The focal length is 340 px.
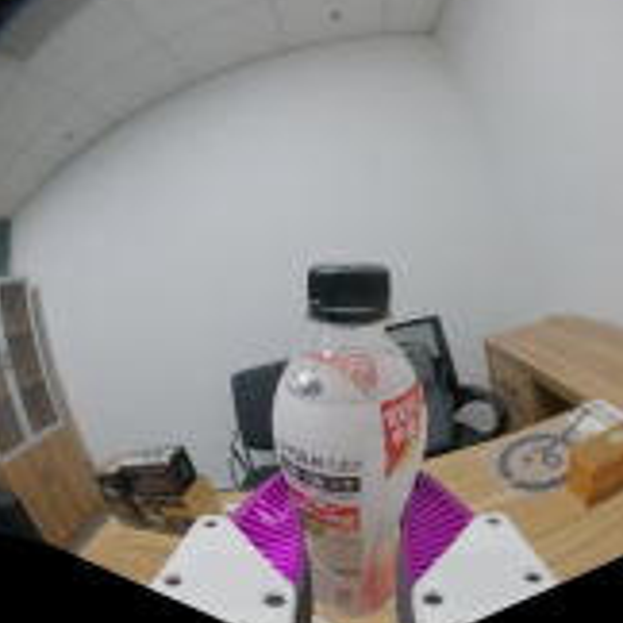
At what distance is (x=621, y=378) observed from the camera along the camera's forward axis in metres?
0.533

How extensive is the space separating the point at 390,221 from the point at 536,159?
792 mm

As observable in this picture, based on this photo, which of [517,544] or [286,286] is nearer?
[517,544]

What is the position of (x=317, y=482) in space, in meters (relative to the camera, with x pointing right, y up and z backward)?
(0.001, -0.053, -0.096)

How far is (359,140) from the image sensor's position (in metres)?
1.594

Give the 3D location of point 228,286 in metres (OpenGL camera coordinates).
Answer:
(-0.436, 0.135, -1.732)

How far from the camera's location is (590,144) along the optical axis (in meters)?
0.734

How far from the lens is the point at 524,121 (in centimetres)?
108.3

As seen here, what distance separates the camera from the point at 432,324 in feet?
4.285

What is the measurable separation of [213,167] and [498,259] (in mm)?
1608

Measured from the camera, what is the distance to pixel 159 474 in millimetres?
491

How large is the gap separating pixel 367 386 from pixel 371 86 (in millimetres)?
1978

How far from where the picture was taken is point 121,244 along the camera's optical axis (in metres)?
1.791

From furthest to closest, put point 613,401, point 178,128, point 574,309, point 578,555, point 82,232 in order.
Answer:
point 82,232
point 178,128
point 574,309
point 613,401
point 578,555

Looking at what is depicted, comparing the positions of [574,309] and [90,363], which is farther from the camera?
[90,363]

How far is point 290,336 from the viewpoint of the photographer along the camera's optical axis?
1.714 m

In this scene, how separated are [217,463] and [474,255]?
1872 millimetres

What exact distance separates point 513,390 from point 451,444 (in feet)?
0.979

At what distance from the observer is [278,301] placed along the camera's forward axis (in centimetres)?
170.7

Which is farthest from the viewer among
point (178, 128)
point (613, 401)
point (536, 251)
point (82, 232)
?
point (82, 232)

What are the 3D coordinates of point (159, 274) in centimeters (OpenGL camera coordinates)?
(-87.0, 21.9, -177.6)

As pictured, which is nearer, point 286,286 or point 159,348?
point 286,286

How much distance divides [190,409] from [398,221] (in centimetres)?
154.1
